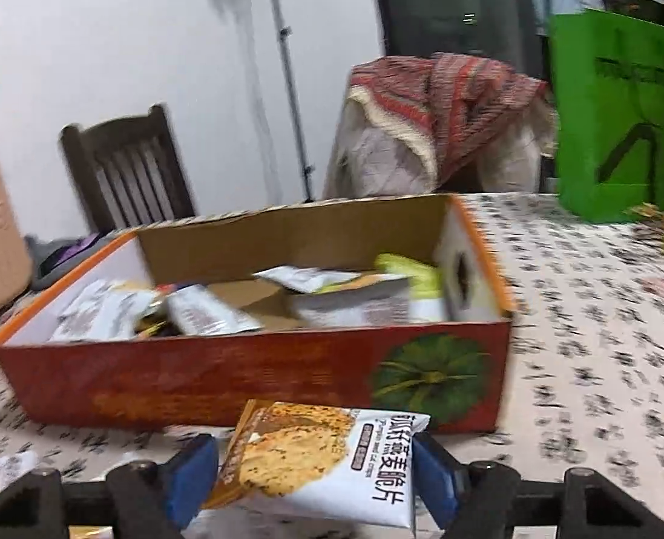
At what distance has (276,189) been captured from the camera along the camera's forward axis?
1925 mm

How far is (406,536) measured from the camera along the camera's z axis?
166 mm

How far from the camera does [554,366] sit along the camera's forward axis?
0.852ft

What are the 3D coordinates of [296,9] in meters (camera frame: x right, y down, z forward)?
(-0.129, -1.057, 1.593)

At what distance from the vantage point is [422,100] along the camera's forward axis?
107.7 cm

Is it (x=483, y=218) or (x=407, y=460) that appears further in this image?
(x=483, y=218)

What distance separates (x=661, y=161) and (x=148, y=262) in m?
0.636

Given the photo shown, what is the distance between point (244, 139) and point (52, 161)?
1.083 metres

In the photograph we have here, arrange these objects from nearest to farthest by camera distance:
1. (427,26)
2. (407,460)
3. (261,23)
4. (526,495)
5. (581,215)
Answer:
1. (526,495)
2. (407,460)
3. (581,215)
4. (261,23)
5. (427,26)

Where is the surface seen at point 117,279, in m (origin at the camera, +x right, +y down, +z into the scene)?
(-0.208, 0.005, 0.405)

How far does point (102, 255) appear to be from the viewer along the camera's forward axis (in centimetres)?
38.7

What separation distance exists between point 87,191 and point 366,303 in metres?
0.849

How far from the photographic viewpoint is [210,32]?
1.525m

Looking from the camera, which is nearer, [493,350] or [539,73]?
[493,350]

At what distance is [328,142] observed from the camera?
70.35 inches

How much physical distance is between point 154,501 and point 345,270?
1.199 feet

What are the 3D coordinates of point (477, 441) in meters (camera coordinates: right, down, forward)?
(0.076, 0.087, 0.211)

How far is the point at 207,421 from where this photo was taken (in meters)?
0.236

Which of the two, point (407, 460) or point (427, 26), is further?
point (427, 26)

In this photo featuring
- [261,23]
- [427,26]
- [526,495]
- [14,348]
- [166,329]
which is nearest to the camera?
[526,495]

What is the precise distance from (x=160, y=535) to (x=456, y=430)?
7.39 inches

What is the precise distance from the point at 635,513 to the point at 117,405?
26.2 centimetres

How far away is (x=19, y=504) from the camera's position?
6.3cm
